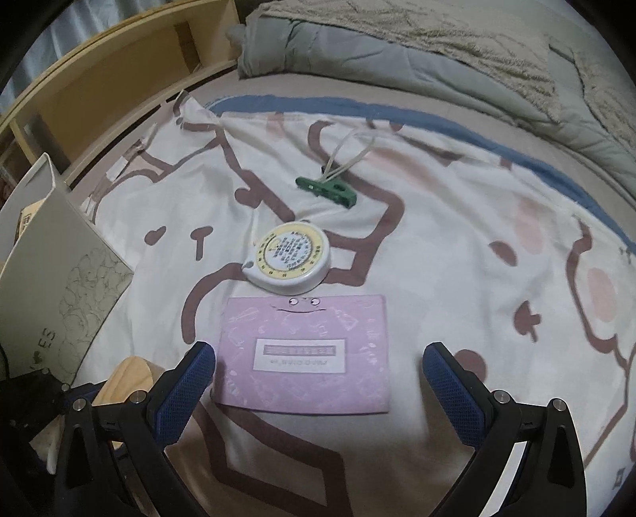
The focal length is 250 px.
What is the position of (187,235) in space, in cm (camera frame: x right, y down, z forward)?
(-11.4, -3.3, 18.6)

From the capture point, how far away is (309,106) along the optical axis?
0.823 ft

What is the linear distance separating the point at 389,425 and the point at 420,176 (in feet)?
0.554

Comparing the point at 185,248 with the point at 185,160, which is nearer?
the point at 185,248

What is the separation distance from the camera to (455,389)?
0.244 feet

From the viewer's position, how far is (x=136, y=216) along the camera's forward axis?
0.677 ft

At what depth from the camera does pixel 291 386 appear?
117 millimetres

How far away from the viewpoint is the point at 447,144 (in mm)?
169

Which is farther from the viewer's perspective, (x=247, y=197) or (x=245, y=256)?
(x=247, y=197)

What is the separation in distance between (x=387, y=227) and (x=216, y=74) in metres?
0.763

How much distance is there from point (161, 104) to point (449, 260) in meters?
0.714

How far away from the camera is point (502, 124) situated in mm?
285

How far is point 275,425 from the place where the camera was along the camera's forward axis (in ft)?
0.347

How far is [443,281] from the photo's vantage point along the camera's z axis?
136mm

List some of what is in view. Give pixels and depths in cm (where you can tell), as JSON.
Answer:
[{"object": "green clip", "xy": [326, 189], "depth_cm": 17.9}, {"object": "purple booklet", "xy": [306, 354], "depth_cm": 12.6}, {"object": "wooden shelf", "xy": [99, 88]}]

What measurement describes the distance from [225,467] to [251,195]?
0.635 ft

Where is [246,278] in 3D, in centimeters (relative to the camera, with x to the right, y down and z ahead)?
(-4.8, 0.3, 15.6)

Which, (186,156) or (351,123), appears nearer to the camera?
(351,123)
